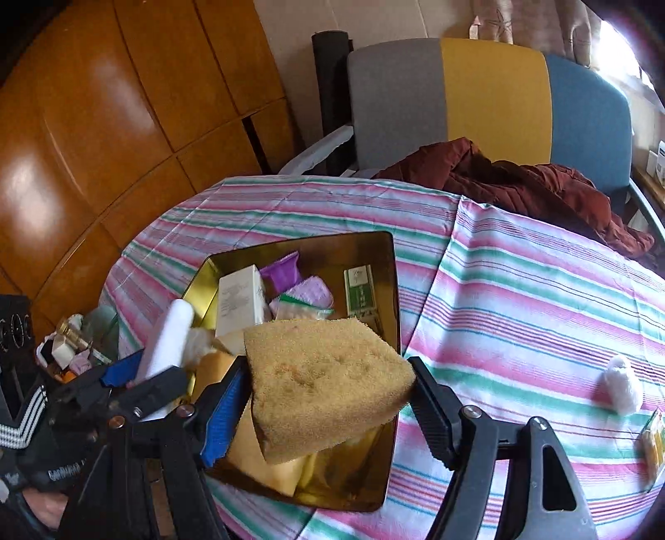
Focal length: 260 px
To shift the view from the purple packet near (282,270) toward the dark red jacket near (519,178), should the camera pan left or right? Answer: Right.
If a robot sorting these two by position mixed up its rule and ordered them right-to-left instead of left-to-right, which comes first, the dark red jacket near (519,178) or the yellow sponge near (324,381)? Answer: The dark red jacket.
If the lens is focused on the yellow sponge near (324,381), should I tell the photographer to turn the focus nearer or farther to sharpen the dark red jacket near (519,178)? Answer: Farther.
